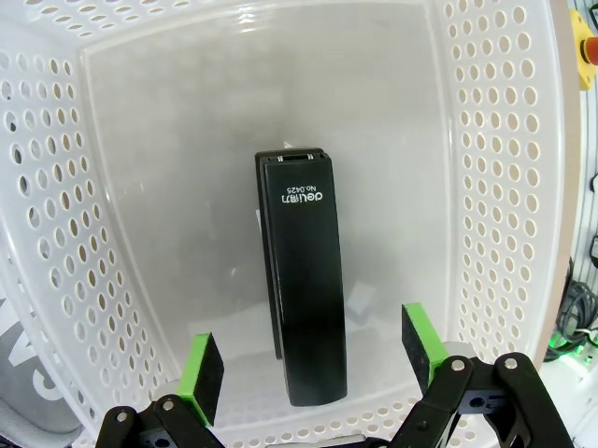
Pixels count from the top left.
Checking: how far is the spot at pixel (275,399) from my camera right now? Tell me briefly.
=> 0.210 meters or so.
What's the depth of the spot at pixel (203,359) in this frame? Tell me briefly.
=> That's 0.121 meters.
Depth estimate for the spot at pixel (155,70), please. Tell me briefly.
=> 0.138 meters from the camera.
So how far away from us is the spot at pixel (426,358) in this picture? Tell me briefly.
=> It's roughly 0.103 meters from the lens.
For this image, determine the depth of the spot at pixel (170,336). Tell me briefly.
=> I'd say 0.181 meters.
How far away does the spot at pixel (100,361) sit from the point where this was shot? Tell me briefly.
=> It's 0.123 meters away.
